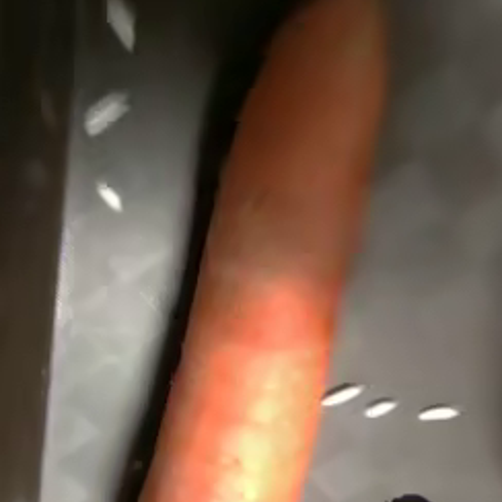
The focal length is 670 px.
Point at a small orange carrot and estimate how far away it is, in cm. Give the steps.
Position in the image: (260, 315)
Opposite edges: (192, 309), (331, 346)
Apparent size = sqrt((331 - 192)**2 + (346 - 309)**2) = 144 px
Physical size ~ 2.2 cm
Depth = focal length * physical size / apparent size = 670 * 2.2 / 144 = 10.2 cm
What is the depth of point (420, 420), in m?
0.136
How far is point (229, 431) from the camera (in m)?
0.106
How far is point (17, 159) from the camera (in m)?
0.099
